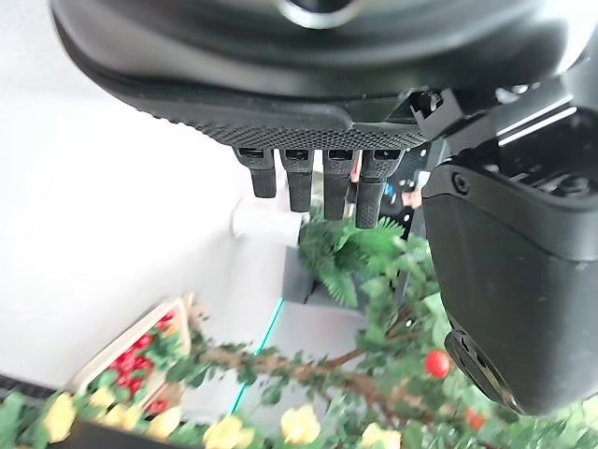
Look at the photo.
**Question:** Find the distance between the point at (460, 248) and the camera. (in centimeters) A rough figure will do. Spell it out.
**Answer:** seven centimetres

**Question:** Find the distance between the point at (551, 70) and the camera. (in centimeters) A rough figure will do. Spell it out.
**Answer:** five centimetres

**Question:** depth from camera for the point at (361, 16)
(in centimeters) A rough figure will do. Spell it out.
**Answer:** four centimetres

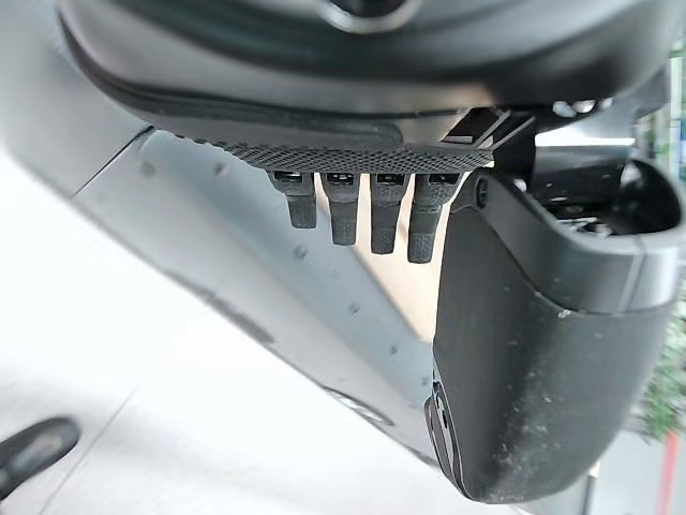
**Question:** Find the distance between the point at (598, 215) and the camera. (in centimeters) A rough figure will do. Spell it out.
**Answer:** six centimetres

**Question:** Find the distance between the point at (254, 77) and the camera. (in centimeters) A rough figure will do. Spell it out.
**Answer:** five centimetres

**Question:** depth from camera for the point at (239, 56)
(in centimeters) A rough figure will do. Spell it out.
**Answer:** four centimetres

